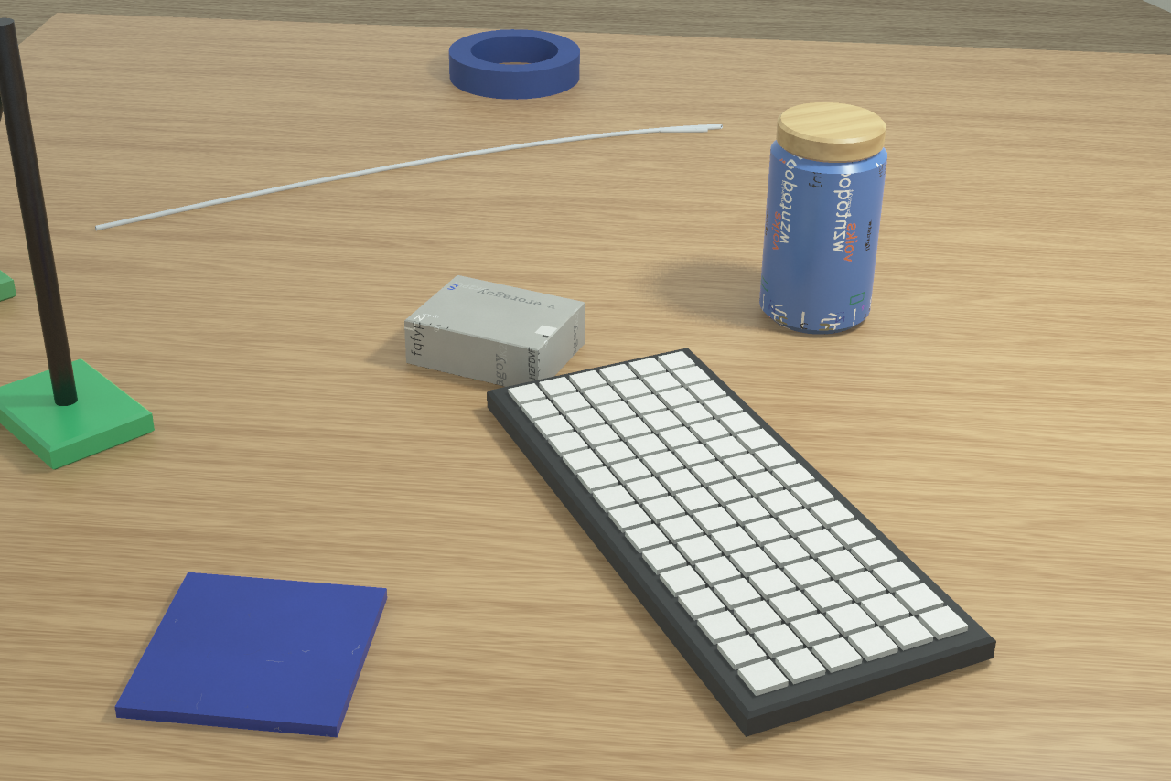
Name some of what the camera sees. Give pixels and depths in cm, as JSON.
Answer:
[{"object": "jar", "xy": [822, 217], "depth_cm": 97.6}, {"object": "keyboard", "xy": [735, 540], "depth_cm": 80.1}]

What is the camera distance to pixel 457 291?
3.285ft

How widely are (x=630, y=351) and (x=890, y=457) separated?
183 mm

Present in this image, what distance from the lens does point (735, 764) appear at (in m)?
0.690

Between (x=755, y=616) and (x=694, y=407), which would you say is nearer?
(x=755, y=616)

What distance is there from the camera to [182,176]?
1228 millimetres

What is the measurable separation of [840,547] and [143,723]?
33.6cm

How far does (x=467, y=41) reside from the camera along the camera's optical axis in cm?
143.2

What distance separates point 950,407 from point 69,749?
51.9 centimetres

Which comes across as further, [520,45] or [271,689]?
[520,45]

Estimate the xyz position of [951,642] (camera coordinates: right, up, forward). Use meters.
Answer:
(0.166, -0.114, 0.740)

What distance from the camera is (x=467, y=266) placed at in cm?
110.0

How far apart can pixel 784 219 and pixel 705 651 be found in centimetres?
34.6

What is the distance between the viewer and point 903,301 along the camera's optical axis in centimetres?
106.3

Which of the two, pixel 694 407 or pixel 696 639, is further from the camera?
pixel 694 407

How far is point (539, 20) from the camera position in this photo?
418.9 centimetres

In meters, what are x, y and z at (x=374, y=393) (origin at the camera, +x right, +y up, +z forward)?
(-0.123, -0.002, 0.953)

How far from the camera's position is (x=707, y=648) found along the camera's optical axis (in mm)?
734
